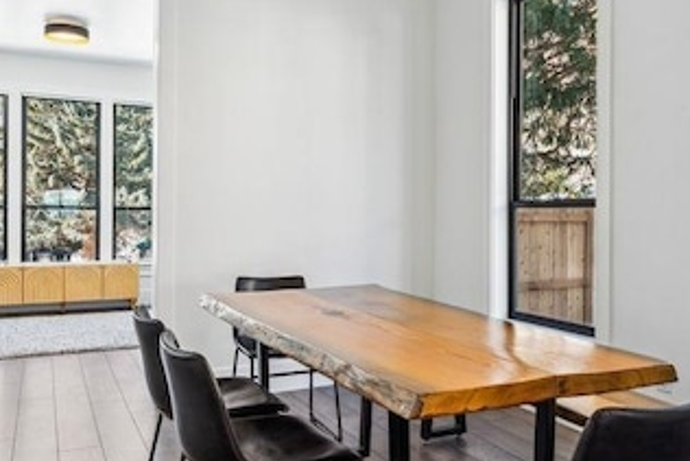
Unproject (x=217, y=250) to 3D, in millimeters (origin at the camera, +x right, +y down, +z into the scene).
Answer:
(-775, 121, 4256)

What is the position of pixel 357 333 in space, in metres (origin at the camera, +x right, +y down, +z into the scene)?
(0.04, 0.33, 2.20)

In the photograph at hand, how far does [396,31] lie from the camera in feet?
15.7

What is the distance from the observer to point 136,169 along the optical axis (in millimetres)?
8400

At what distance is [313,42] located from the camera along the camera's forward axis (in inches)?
178

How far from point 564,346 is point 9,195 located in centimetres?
730

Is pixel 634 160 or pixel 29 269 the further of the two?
pixel 29 269

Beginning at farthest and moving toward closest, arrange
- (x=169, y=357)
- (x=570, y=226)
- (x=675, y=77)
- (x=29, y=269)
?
1. (x=29, y=269)
2. (x=570, y=226)
3. (x=675, y=77)
4. (x=169, y=357)

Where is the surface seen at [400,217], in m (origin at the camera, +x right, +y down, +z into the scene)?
(0.40, -0.09, 4.79)

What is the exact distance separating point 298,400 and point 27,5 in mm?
4304

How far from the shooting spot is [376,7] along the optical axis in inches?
186

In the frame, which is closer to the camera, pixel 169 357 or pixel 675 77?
pixel 169 357

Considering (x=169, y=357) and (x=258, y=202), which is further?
(x=258, y=202)

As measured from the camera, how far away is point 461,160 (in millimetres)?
4592

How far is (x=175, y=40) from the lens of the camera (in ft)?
13.5

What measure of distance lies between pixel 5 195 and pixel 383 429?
5.92m

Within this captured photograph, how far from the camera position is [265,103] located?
438 centimetres

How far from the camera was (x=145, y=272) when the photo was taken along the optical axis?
813 centimetres

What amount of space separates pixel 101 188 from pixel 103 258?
0.82m

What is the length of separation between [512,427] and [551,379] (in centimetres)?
217

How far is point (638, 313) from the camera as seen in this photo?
3190mm

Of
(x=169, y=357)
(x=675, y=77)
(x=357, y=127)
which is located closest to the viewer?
(x=169, y=357)

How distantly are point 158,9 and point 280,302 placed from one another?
7.02 feet
